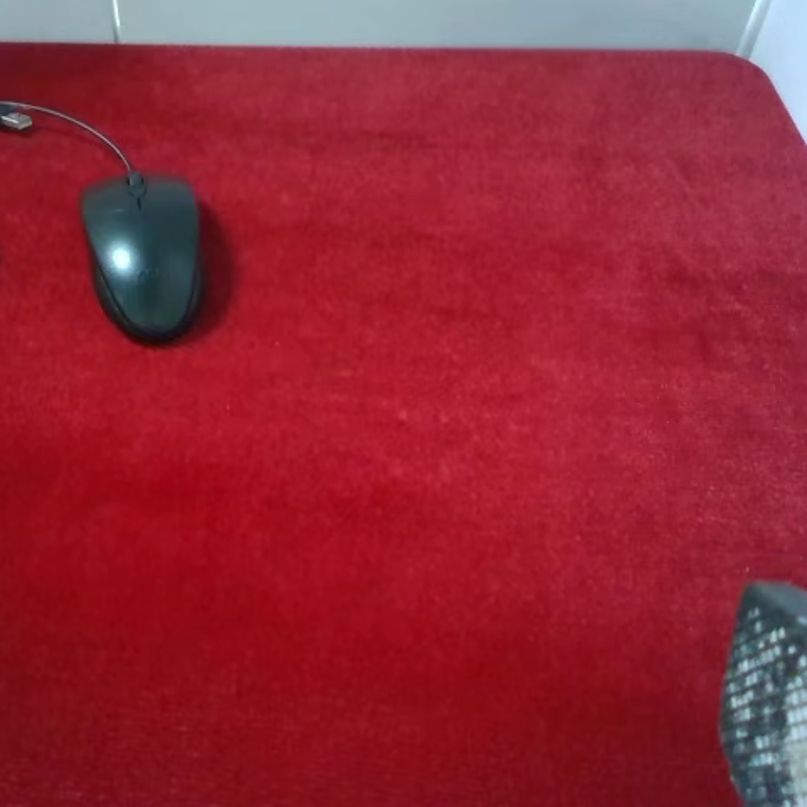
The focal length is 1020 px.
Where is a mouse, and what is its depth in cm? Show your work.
Position in the image: (142, 218)
Endpoints: (94, 266), (197, 249)
Size in pixels = √((197 - 94)² + (266 - 249)²) = 104 px
True size ≈ 4.9 cm
Depth = focal length · true size / size in pixels = 1020 · 4.9 / 104 = 48.1 cm
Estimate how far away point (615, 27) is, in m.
0.668
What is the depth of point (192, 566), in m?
0.407
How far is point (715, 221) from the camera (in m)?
0.558
